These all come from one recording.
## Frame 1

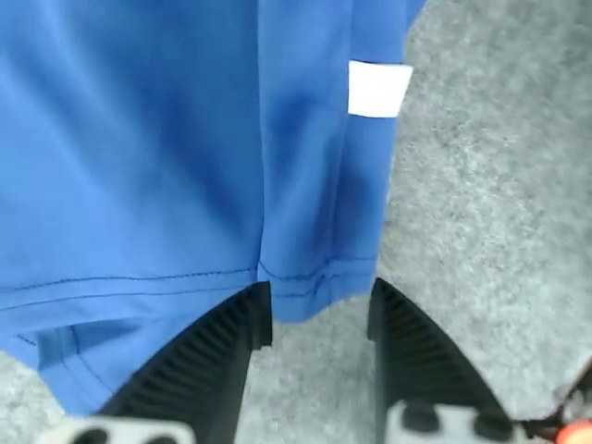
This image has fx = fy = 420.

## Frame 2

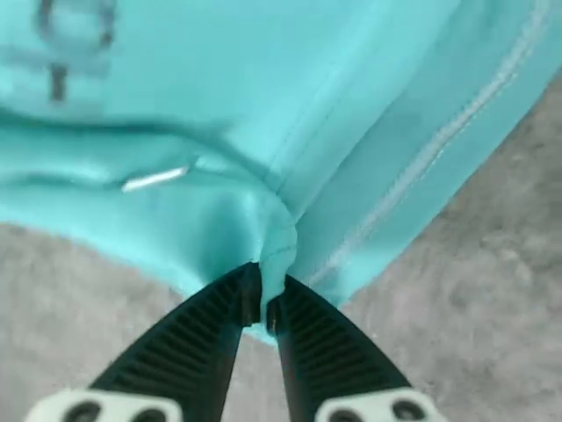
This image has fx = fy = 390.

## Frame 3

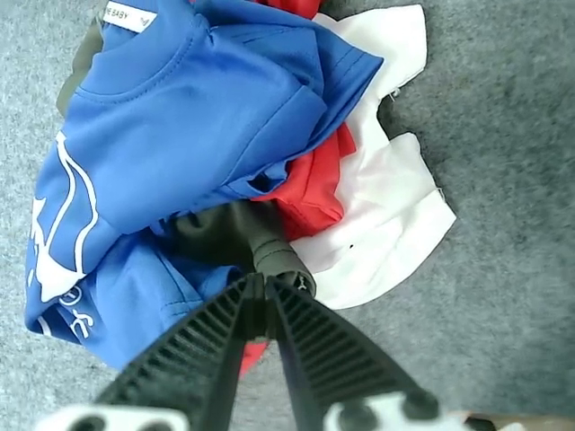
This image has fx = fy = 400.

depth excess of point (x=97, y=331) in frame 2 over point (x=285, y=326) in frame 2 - 7.1 centimeters
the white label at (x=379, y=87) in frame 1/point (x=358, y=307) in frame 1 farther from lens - point (x=358, y=307) in frame 1
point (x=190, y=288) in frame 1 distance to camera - 16.8 centimeters
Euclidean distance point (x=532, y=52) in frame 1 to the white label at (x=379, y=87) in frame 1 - 5.8 centimeters
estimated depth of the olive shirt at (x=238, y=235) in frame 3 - 22.2 centimeters
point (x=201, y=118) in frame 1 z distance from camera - 15.1 centimeters
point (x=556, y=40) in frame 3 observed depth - 22.9 centimeters
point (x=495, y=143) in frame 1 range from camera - 15.1 centimeters
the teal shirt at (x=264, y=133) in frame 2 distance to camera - 11.2 centimeters
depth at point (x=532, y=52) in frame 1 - 14.2 centimeters
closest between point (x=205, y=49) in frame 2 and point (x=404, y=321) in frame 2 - point (x=205, y=49) in frame 2
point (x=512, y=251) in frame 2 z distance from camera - 13.4 centimeters
